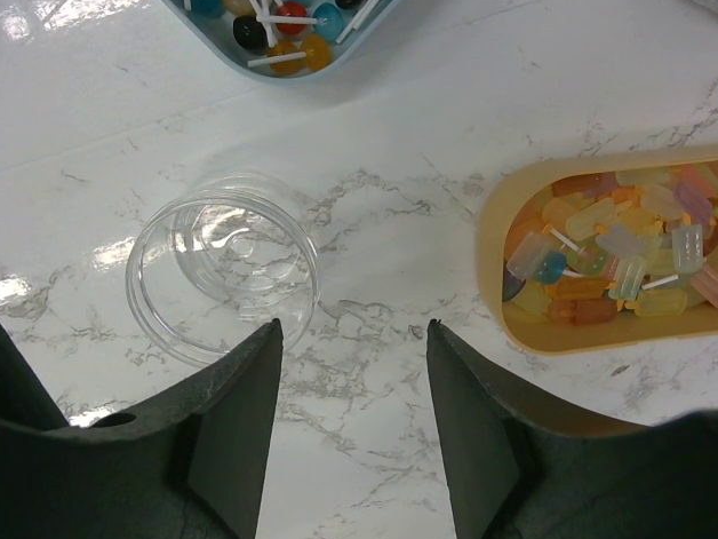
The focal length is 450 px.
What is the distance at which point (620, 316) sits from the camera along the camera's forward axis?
0.271 metres

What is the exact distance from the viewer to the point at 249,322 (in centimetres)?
26.8

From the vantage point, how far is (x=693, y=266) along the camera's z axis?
0.255 m

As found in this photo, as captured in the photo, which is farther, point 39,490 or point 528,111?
point 528,111

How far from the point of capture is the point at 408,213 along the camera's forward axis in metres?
0.253

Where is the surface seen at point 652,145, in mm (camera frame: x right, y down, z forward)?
(167, -70, 252)

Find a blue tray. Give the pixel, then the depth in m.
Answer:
(338, 60), 0.195 m

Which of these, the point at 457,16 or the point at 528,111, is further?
the point at 528,111

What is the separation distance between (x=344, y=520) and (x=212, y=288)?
20.7cm

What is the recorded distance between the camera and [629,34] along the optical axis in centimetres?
23.0

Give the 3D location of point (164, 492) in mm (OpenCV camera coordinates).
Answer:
(-27, 31, 61)

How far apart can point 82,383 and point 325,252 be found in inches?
6.75

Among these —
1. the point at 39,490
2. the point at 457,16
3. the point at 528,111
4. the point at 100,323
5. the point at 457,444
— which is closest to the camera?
the point at 39,490

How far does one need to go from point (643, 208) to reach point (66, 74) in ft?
1.000

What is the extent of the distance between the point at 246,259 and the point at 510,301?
0.516 feet

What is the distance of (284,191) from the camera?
0.242 meters

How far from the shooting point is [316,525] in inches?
13.16

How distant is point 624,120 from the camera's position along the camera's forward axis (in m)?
0.245
